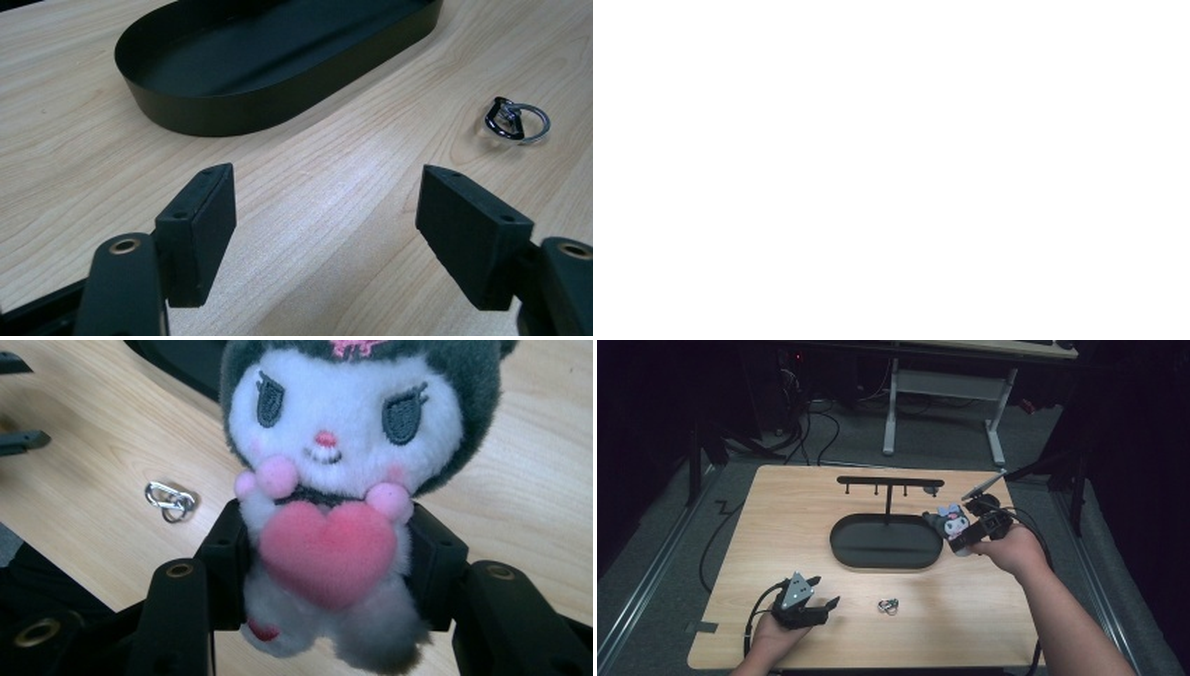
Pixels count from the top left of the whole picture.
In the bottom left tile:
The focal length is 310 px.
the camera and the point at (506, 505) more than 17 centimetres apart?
Yes
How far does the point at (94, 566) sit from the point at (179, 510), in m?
~0.113 metres
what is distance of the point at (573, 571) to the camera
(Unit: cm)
22.8 centimetres or so.
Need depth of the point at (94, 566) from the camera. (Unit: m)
I'd estimate 0.310 metres.
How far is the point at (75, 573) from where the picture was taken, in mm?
The camera is 315 millimetres from the point at (75, 573).
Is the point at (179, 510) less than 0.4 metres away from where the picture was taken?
Yes
